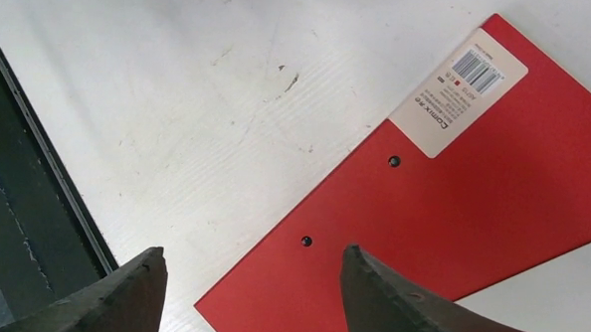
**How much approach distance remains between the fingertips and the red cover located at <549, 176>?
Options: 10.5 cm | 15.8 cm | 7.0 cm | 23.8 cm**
10.5 cm

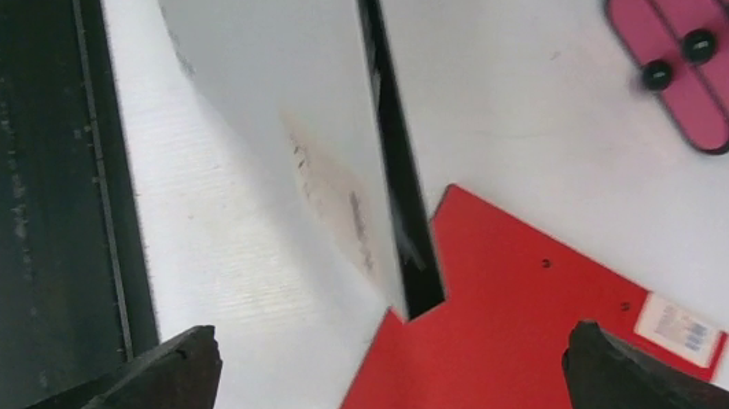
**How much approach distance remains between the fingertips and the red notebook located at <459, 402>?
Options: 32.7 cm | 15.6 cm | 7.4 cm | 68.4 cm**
15.6 cm

